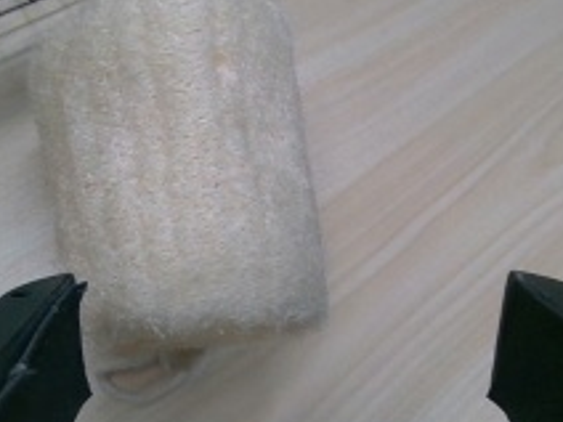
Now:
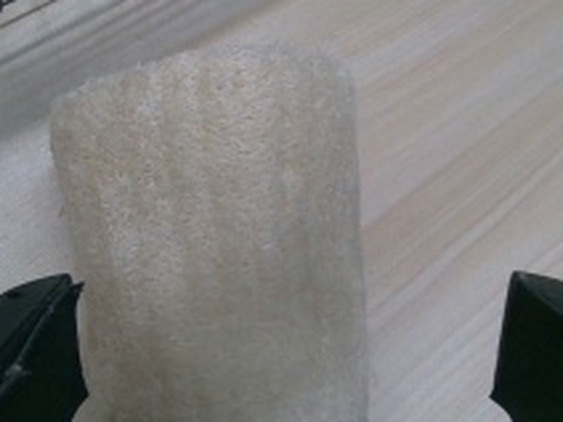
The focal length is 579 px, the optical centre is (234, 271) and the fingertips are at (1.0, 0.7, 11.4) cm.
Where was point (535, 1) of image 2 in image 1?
[473, 10]
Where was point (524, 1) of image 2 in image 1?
[463, 10]
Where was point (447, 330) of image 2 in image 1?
[424, 294]
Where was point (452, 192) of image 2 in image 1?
[415, 166]
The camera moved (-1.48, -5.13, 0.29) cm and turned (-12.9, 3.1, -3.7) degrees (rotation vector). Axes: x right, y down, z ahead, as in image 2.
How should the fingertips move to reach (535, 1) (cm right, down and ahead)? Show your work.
Match in image 1: (473, 10)
Lens distortion: small
Corrected for the turn = (473, 10) rotated by (12.9, -3.1, 3.7) degrees = (489, -141)
Parallax in y = -141 - 1 = -142 px
Pixels from centre = -141 - 271 = -412 px
Depth = (focal length * move down - pixels from centre * move ahead) / parallax = (579 * (-5.13) - (-412) * 0.29) / (-142) = (-2970.27 - (-119.48)) / (-142) = -2850.79 / (-142) = 20.1 cm
Right of the camera ≈ 10.6 cm
Down from the camera ≈ -9.5 cm
Offset = (right, down, depth) - fingertips = (10.6, -9.5, 20.1) - (1.0, 0.7, 11.4) = (9.6, -10.2, 8.7) cm
Between the fingers? no
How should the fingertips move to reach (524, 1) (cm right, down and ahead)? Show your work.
Match in image 1: (463, 10)
Lens distortion: small
Corrected for the turn = (463, 10) rotated by (12.9, -3.1, 3.7) degrees = (479, -142)
Parallax in y = -142 - 1 = -143 px
Pixels from centre = -142 - 271 = -413 px
Depth = (focal length * move down - pixels from centre * move ahead) / parallax = (579 * (-5.13) - (-413) * 0.29) / (-143) = (-2970.27 - (-119.77)) / (-143) = -2850.5 / (-143) = 19.9 cm
Right of the camera ≈ 10.1 cm
Down from the camera ≈ -9.4 cm
Offset = (right, down, depth) - fingertips = (10.1, -9.4, 19.9) - (1.0, 0.7, 11.4) = (9.1, -10.1, 8.5) cm
Between the fingers? no
